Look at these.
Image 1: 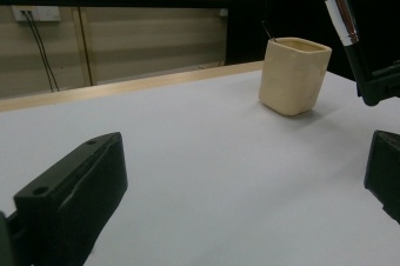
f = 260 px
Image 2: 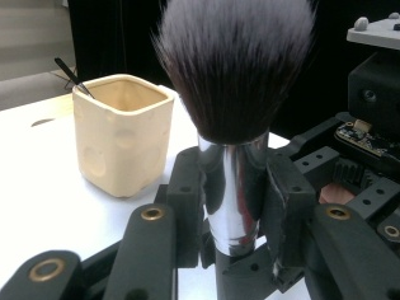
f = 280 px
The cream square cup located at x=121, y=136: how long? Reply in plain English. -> Physically, the cream square cup located at x=121, y=136 is about 0.137 metres in length.
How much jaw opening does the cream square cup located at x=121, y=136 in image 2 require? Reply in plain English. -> Side to side, the width of the cream square cup located at x=121, y=136 in image 2 is about 0.095 metres.
